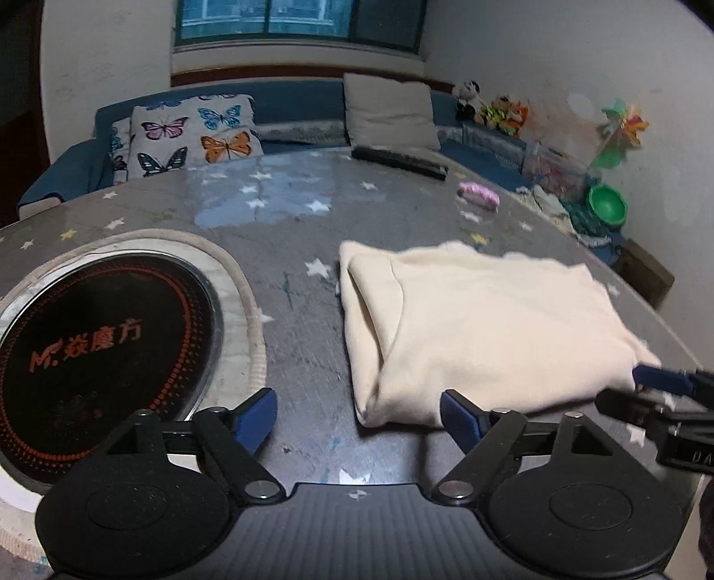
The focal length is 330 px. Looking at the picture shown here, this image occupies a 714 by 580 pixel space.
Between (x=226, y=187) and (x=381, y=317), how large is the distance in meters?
0.310

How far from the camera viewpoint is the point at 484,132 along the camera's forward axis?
1855 mm

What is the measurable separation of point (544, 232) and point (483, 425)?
0.420 m

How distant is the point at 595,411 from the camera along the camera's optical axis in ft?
0.651

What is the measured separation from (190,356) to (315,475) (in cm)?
11.6

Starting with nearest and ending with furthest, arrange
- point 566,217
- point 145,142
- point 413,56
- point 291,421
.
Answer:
point 291,421 → point 145,142 → point 566,217 → point 413,56

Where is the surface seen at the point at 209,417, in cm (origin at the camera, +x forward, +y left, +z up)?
(9.0, 4.6, -3.1)

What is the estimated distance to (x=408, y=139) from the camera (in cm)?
175.9

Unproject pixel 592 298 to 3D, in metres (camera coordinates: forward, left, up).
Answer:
(0.268, -0.229, 0.015)

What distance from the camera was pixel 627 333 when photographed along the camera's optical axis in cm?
22.4

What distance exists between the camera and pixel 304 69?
5.608 feet

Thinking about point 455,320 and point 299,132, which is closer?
point 455,320

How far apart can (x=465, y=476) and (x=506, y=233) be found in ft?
1.276

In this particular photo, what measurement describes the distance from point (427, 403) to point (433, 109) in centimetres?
226.8

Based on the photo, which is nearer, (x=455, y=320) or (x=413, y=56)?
(x=455, y=320)

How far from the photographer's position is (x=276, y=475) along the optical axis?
5.99 inches

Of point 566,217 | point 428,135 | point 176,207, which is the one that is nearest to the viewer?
point 176,207

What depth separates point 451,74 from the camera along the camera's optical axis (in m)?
2.115

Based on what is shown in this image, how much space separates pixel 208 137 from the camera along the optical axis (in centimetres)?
116.4

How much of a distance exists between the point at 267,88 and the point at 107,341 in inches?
67.49

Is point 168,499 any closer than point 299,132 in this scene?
Yes

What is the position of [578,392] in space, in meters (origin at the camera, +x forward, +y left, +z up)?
(0.190, -0.152, -0.055)

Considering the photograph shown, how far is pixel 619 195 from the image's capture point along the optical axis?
4.299 feet
